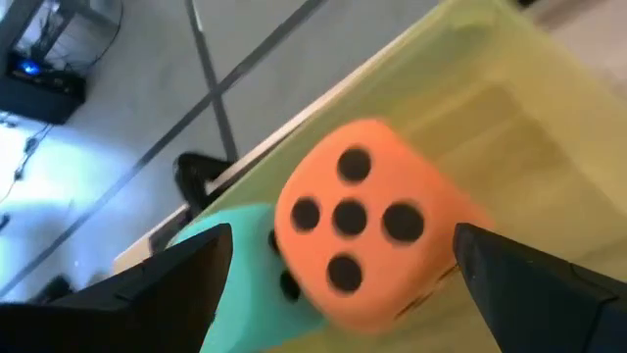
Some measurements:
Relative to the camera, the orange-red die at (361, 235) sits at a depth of 127 millimeters.
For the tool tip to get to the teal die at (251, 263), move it 44 millimeters left, 41 millimeters down and 41 millimeters forward.
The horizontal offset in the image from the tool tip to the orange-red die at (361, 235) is 8 millimeters right.
